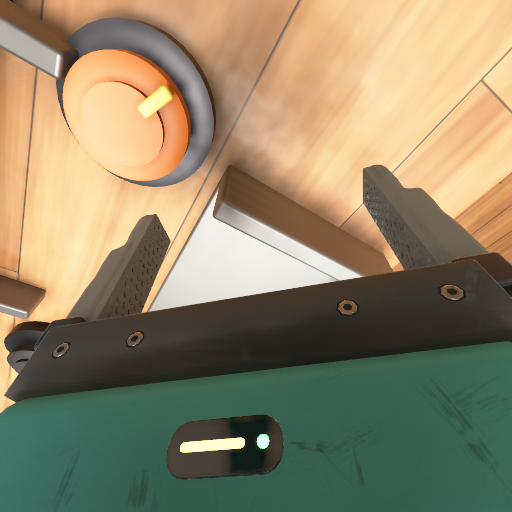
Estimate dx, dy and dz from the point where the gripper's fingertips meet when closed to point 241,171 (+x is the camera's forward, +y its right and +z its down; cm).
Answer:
(7.3, -1.3, -4.2)

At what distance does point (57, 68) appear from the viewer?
156mm

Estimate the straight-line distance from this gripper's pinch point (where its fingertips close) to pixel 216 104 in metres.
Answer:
0.100

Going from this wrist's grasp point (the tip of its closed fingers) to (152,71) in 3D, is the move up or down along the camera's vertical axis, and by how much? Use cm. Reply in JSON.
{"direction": "up", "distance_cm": 7.8}

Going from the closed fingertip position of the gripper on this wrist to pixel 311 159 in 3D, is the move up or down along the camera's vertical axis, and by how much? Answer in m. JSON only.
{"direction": "up", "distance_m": 0.052}

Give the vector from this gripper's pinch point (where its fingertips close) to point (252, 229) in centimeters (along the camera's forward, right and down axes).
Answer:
(3.7, -0.3, 0.8)

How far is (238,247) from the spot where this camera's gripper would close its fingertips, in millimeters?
121

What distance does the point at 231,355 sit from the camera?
57mm

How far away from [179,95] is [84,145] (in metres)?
0.071

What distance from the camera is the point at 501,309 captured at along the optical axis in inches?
2.00

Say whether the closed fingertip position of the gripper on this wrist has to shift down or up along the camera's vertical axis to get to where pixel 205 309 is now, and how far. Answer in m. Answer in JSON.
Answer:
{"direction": "down", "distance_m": 0.040}

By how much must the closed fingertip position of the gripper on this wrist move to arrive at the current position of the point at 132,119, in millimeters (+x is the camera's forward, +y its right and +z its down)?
(15, -75, -56)

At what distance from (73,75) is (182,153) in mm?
70

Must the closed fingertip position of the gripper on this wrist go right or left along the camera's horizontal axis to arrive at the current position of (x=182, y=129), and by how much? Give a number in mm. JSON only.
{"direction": "left", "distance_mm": 48}

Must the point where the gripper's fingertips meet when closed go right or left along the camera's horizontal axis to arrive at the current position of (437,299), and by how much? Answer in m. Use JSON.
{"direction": "right", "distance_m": 0.036}

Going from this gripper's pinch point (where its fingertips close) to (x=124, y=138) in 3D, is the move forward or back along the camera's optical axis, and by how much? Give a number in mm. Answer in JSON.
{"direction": "forward", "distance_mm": 22}

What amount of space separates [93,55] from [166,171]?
0.233 ft

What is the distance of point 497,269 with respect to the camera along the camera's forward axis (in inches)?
2.78

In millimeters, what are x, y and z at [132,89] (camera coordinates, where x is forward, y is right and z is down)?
(156, -70, -94)

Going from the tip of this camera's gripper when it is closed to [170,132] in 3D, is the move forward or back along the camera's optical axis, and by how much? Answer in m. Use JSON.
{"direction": "forward", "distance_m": 0.024}
